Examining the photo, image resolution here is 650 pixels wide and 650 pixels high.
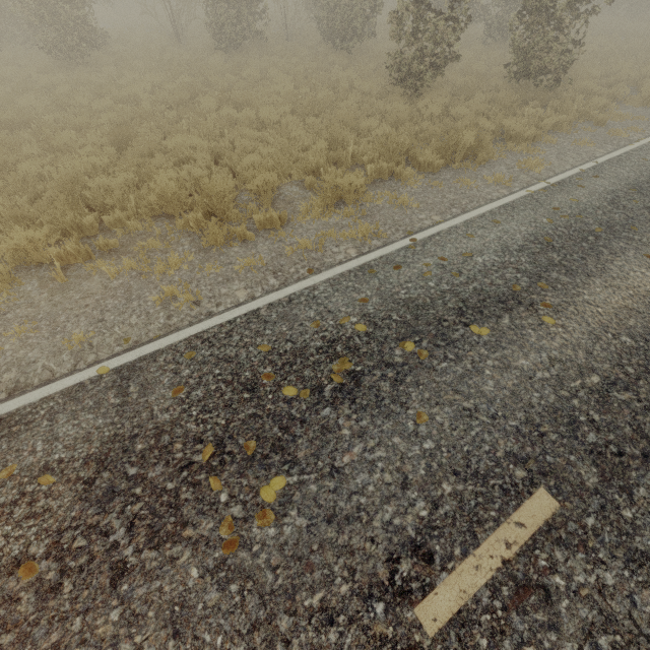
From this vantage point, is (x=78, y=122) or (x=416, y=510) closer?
(x=416, y=510)

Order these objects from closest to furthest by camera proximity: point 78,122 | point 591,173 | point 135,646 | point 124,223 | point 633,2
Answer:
1. point 135,646
2. point 124,223
3. point 591,173
4. point 78,122
5. point 633,2

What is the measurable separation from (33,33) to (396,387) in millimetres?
22961

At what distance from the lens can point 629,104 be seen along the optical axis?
1102 centimetres

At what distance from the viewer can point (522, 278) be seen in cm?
472

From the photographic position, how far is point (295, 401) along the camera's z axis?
342cm

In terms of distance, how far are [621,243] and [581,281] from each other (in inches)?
58.7

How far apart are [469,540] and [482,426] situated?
104 centimetres

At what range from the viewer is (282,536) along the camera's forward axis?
2.60 m

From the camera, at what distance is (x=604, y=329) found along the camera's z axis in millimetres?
4039

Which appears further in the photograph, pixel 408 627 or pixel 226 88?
pixel 226 88

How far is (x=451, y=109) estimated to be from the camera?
9641 mm

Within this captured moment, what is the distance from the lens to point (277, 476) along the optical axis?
2887 mm

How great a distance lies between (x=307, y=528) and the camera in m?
2.64

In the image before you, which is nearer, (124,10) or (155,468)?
(155,468)

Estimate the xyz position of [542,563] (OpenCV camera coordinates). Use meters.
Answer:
(1.66, 1.82, 2.48)

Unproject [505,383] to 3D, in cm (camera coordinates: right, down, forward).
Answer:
(196, 63, 353)

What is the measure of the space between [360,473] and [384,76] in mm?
15163

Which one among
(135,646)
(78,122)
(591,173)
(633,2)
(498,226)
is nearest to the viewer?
(135,646)

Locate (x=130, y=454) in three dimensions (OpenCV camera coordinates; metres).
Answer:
(-1.84, 1.23, 3.08)

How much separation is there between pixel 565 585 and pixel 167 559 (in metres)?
2.99

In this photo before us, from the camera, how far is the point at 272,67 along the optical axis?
1255cm
